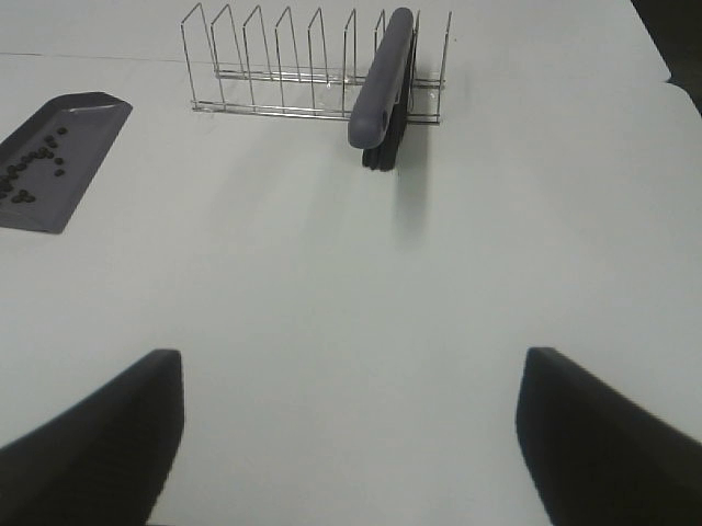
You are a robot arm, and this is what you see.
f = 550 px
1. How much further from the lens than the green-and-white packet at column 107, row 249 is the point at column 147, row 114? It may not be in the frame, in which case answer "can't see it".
can't see it
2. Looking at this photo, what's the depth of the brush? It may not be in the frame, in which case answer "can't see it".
478 mm
